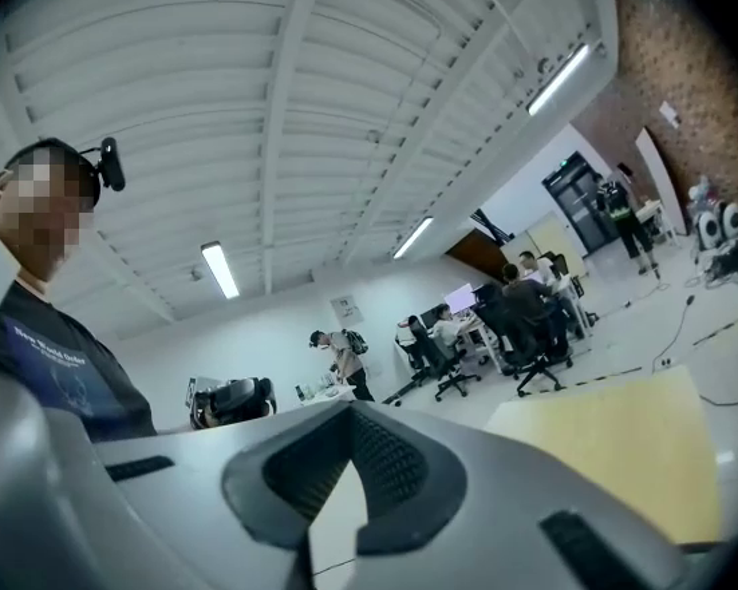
Q1. how far away is pixel 229,375 from the camera in this shot
A rough figure will do. Reply in plain English.
A1. Its depth is about 9 ft.

Q2. What's the camera's distance to pixel 228,277? A rough figure will do. Reply in plain English.
A2. 7 ft.

Q3. Tell me: pixel 287,232 or pixel 275,284, which is nearer the camera? Reply in plain English.
A3. It's pixel 287,232.

Q4. Quick one: depth of pixel 508,373? A rough figure will do. Reply in plain English.
A4. Maybe 7 ft.

Q5. In this image, which is closer: pixel 386,277 or pixel 385,232? Reply in plain English.
A5. Pixel 385,232 is closer to the camera.

